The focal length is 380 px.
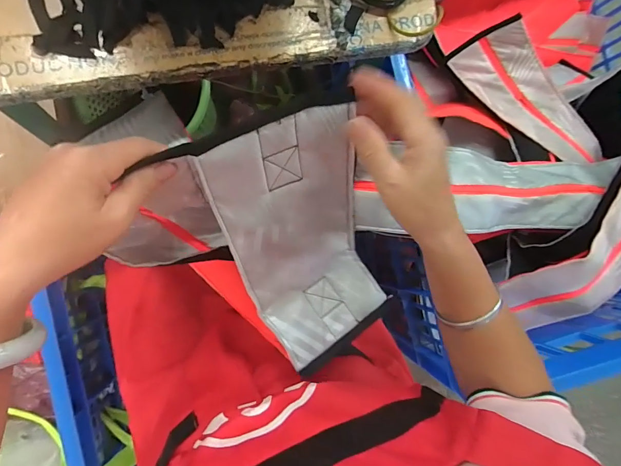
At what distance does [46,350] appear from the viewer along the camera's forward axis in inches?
21.48

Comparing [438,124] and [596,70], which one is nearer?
[438,124]

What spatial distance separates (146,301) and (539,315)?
67.8cm

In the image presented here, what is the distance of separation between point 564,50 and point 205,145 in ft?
3.165

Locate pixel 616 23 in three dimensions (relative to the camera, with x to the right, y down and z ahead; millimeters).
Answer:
(665, -455, 828)

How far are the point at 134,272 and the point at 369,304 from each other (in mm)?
382

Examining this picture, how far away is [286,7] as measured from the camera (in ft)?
1.214

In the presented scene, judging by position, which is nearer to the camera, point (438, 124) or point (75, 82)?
point (75, 82)

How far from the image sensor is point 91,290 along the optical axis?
726 mm

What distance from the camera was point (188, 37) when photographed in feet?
1.155

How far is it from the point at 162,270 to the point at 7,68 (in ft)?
1.150

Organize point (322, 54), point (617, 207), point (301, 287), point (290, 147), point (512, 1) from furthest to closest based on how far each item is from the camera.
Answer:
point (512, 1)
point (617, 207)
point (301, 287)
point (322, 54)
point (290, 147)

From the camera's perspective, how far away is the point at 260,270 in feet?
1.227

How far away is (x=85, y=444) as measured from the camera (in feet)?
1.932

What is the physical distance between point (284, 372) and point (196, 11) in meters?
0.386

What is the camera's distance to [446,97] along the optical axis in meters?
0.832

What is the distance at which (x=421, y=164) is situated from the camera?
0.928 feet

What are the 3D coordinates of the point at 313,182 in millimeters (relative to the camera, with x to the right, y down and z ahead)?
(3, -47, 352)

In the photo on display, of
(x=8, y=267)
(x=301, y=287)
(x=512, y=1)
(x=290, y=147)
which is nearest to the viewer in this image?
(x=8, y=267)

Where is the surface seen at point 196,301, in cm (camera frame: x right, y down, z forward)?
(-17.9, 10.7, 60.1)

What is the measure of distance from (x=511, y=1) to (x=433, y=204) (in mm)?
852

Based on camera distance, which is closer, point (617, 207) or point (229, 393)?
point (229, 393)

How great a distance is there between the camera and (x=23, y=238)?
0.730 feet
